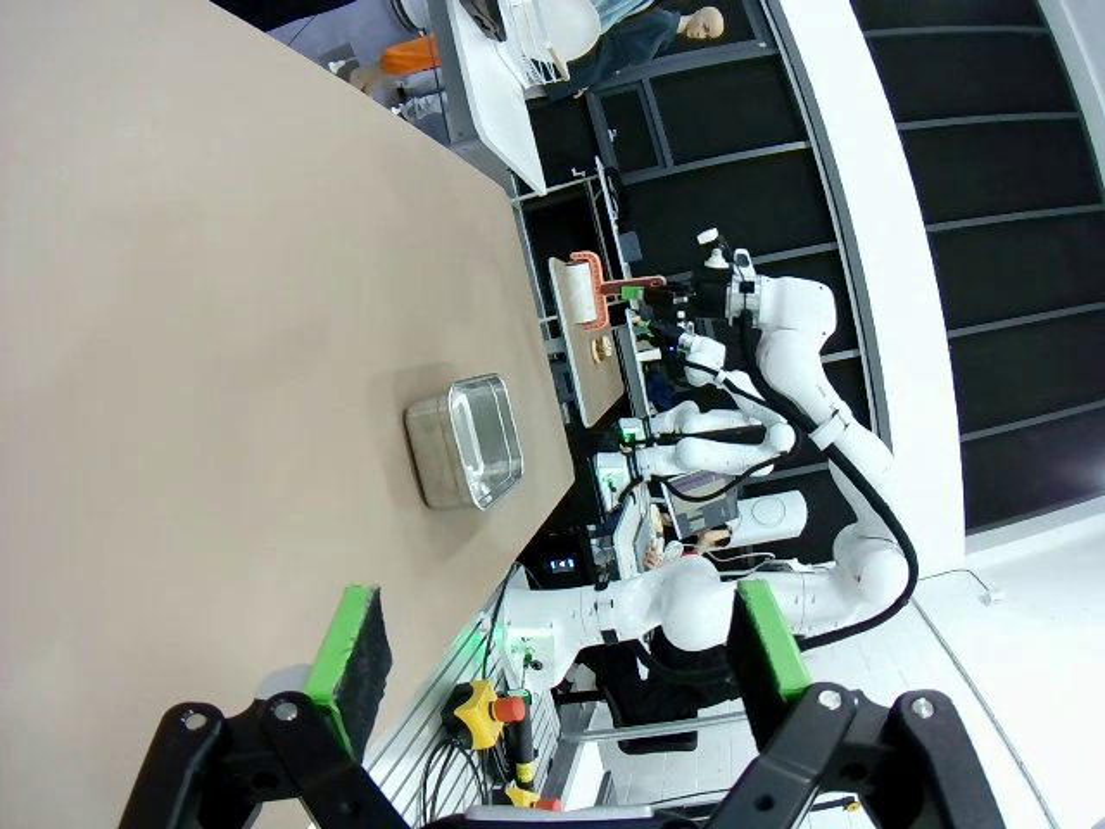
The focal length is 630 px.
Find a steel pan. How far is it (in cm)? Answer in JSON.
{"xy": [467, 442], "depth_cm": 60.5}
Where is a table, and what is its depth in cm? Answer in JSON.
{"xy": [173, 344], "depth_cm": 31.8}
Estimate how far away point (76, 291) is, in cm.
24.9
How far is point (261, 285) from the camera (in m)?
0.410
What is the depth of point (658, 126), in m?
3.760
